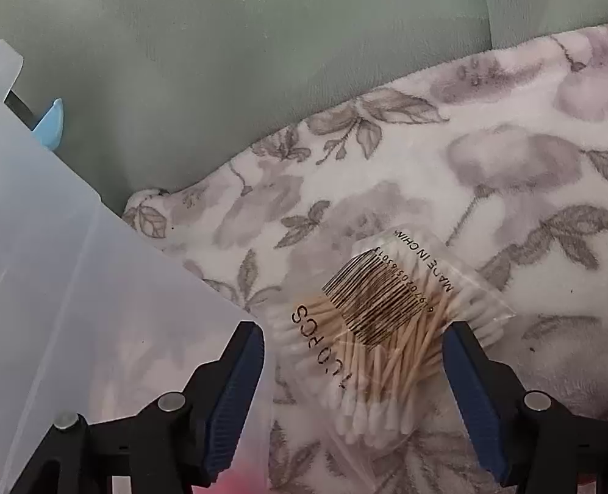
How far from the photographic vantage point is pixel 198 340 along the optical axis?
18.4 cm

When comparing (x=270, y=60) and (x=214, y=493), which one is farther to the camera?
(x=270, y=60)

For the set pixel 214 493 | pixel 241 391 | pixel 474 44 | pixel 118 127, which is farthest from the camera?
pixel 118 127

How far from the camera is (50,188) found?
83 millimetres

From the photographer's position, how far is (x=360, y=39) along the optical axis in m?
0.178

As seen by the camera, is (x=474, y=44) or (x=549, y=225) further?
(x=474, y=44)

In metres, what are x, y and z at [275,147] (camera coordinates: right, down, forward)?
(-0.020, -0.067, 0.244)

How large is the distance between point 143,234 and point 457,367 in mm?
272

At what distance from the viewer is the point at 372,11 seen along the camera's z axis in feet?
0.529

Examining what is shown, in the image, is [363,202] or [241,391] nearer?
[241,391]

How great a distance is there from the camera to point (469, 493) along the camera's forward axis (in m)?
0.096

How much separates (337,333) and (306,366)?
0.070 feet

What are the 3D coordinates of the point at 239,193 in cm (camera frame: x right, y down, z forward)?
(-4.5, -3.7, 25.3)

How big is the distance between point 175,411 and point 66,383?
33 mm

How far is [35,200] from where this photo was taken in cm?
7.7

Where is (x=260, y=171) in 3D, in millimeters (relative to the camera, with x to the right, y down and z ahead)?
(-31, -52, 252)

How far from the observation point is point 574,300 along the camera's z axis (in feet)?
0.347

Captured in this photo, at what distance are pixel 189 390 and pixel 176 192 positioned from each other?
245 millimetres

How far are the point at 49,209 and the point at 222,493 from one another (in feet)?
0.387

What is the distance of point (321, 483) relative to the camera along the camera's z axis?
12.7 cm

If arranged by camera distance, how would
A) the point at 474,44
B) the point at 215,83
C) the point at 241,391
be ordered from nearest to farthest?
the point at 241,391 < the point at 474,44 < the point at 215,83

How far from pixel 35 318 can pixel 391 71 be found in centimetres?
20.8

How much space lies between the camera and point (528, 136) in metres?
0.146
